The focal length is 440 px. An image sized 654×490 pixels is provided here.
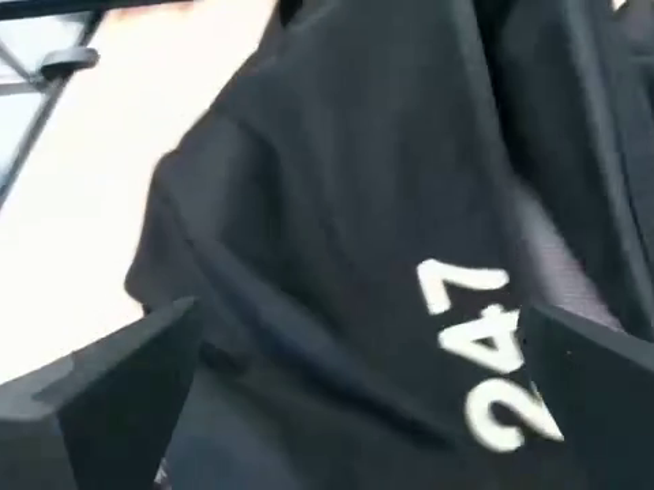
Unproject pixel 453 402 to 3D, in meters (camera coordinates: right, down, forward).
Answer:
(0.050, 0.063, 0.175)

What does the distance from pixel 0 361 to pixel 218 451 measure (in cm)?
15.7

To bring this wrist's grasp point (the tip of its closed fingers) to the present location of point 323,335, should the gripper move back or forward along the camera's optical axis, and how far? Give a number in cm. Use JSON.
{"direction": "forward", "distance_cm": 8.1}

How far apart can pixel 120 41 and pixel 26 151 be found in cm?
16.3

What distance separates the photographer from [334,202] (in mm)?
212

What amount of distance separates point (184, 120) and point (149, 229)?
0.18 meters

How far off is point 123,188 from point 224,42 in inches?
7.59

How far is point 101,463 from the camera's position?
0.213 ft

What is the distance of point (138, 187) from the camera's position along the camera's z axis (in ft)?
1.06

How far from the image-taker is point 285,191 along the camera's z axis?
0.706ft

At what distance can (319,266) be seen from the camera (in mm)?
210

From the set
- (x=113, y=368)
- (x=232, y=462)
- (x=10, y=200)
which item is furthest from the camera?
(x=10, y=200)

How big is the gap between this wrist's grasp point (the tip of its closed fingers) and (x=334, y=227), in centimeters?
10.6

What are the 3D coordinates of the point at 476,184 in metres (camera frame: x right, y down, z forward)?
(0.068, -0.028, 0.202)

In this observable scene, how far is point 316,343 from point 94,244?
0.19 meters

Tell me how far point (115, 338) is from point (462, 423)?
0.14 meters

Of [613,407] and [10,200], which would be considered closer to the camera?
[613,407]

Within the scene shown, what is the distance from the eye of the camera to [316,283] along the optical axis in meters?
0.21

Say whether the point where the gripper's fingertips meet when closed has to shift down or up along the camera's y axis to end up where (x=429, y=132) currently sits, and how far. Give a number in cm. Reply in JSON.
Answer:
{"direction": "up", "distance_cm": 7.2}

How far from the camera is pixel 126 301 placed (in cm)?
25.9

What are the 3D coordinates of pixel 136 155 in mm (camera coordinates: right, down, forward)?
(-151, -71, 344)

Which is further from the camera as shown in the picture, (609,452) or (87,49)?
(87,49)

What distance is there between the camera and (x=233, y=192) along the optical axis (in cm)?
20.7

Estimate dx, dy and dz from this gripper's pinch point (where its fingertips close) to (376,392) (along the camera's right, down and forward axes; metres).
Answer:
(0.011, 0.041, 0.068)

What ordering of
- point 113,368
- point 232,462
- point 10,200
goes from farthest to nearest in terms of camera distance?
1. point 10,200
2. point 232,462
3. point 113,368

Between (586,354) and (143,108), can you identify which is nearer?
(586,354)

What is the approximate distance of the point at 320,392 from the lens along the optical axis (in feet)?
0.61
